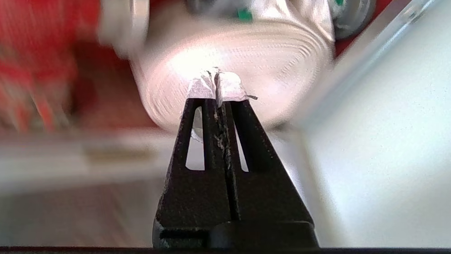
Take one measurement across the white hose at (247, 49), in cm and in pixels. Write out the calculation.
Physical size: about 27.3 cm
Edge pixels: (136, 54), (332, 46)
Size in pixels = sqrt((332 - 136)^2 + (54 - 46)^2) = 196 px
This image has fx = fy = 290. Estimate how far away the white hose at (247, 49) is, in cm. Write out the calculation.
Depth = focal length * physical size / size in pixels = 290 * 27.3 / 196 = 40.4 cm
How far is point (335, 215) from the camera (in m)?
0.386
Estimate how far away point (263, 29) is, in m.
0.358
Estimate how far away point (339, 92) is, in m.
0.416
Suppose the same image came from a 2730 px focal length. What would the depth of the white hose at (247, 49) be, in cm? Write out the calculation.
Depth = focal length * physical size / size in pixels = 2730 * 27.3 / 196 = 380.2 cm
